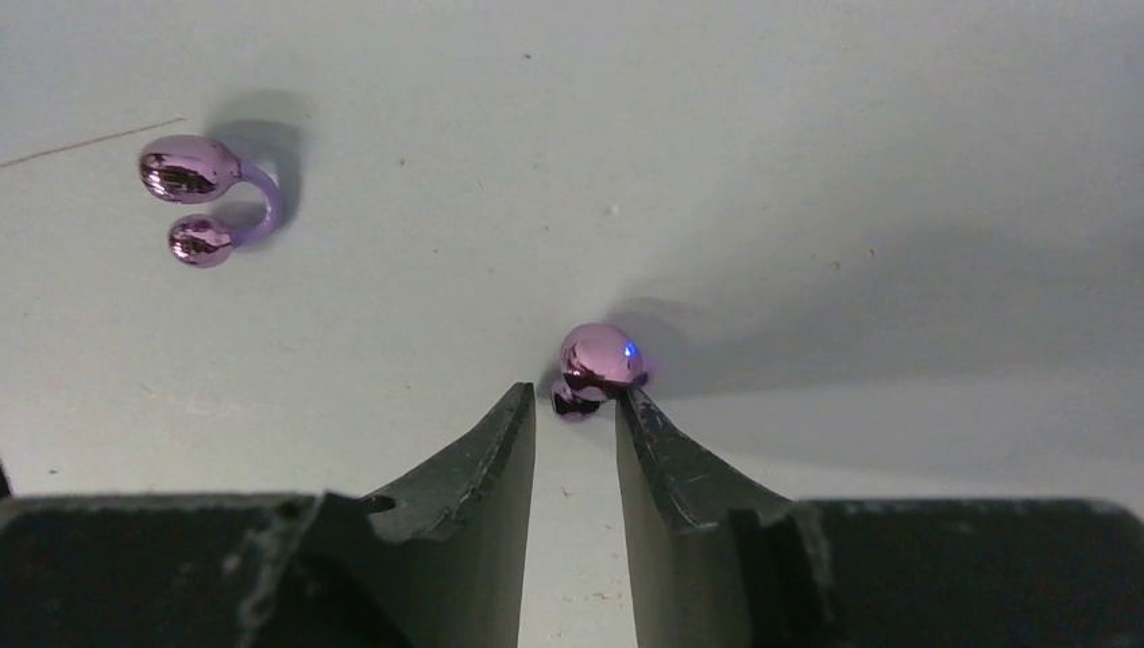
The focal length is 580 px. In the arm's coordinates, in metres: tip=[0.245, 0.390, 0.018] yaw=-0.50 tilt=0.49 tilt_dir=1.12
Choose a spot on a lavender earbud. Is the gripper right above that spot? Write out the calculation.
Lavender earbud: pixel (602, 358)
Going straight down, the gripper lands at: (574, 393)
Offset right in the image ~ 0.007 m
Offset up in the image ~ 0.012 m
Image right, in the arm's axes = (cos(yaw), sin(yaw)) = (cos(-0.50), sin(-0.50)) = (0.878, -0.479)
Image up, in the arm's axes = (-sin(yaw), cos(yaw)) = (0.479, 0.878)
Move = offset right * image right + offset up * image up = 0.007 * (0.878, -0.479) + 0.012 * (0.479, 0.878) = (0.012, 0.007) m
Target = tip + move = (0.245, 0.390) + (0.012, 0.007) = (0.257, 0.397) m
Distance to move = sqrt(0.012**2 + 0.007**2) = 0.014 m
Lined up (within 0.02 m)? 0.014 < 0.02, so yes
